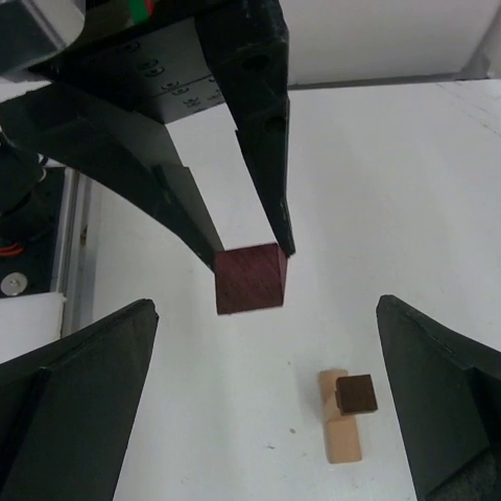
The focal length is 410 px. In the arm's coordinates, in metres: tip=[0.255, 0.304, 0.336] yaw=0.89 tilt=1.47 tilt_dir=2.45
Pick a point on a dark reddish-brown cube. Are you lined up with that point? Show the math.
Dark reddish-brown cube: at (249, 271)
Spot straight below the gripper: (248, 449)
Error right in the image: about -0.006 m
Error up in the image: about 0.027 m
Image right, in the arm's axes = (cos(yaw), sin(yaw)) = (cos(0.89), sin(0.89)) = (0.629, 0.777)
Image up, in the arm's axes = (-sin(yaw), cos(yaw)) = (-0.777, 0.629)
Move = error right * image right + error up * image up = -0.006 * (0.629, 0.777) + 0.027 * (-0.777, 0.629) = (-0.025, 0.012) m
Goal = tip + move = (0.255, 0.304) + (-0.025, 0.012) = (0.230, 0.316) m
Distance to move = sqrt((-0.025)^2 + 0.012^2) = 0.028 m
Lined up (within 0.02 m)? 0.028 >= 0.02, so no
